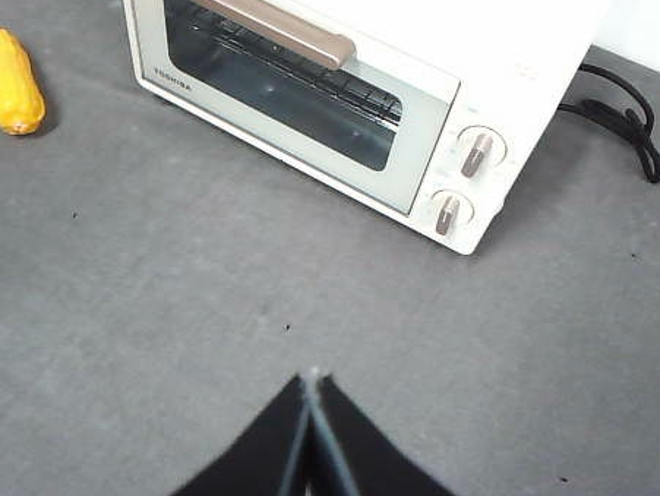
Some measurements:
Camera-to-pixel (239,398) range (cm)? Roughly 51.5 centimetres
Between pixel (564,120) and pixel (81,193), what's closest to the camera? Pixel (81,193)
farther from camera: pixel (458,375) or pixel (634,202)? Pixel (634,202)
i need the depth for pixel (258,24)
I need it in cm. Roughly 47.6 centimetres
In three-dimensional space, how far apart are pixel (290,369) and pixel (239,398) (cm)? Roughly 4.8 centimetres
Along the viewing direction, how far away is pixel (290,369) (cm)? Roughly 53.5 centimetres
